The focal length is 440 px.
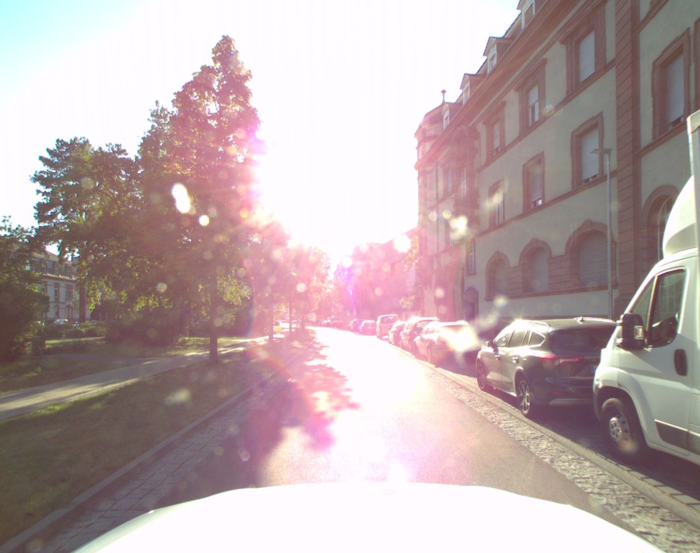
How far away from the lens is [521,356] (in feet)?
22.6

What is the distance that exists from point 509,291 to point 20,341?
71.2 ft

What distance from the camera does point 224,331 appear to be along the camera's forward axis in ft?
116

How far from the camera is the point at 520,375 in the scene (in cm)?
700

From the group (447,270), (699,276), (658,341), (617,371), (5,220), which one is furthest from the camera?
(5,220)

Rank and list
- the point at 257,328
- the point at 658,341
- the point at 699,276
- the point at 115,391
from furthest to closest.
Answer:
the point at 257,328 → the point at 115,391 → the point at 658,341 → the point at 699,276

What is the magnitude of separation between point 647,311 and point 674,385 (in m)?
0.71

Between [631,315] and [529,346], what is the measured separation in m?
2.60

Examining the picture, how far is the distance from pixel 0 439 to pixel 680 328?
7.20 metres

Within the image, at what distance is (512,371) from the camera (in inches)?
286

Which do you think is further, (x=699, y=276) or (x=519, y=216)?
(x=519, y=216)

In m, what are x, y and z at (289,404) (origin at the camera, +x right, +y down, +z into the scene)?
(-1.09, 2.30, 7.83)

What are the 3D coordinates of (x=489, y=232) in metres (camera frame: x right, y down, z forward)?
(8.47, -2.57, 26.89)

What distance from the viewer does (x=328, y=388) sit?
9.52m

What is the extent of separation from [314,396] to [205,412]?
243 cm

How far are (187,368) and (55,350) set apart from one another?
26.4ft

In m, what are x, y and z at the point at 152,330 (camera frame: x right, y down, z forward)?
(-9.01, 2.48, 20.02)

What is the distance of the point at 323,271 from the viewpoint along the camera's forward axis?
28335mm

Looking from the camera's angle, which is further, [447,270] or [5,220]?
[5,220]

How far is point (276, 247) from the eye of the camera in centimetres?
2254

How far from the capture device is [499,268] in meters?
26.4

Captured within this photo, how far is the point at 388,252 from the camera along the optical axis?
78.6 meters

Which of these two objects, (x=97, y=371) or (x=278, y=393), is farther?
(x=97, y=371)
